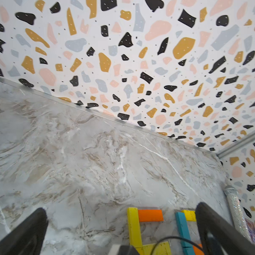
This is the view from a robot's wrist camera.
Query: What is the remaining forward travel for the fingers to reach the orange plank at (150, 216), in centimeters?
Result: 21.2 centimeters
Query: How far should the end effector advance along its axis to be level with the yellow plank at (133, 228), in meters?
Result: 0.173 meters
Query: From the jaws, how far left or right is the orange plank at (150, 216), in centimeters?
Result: Right 10.4 centimeters
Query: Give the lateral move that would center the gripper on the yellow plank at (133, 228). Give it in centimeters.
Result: Right 4.8 centimeters
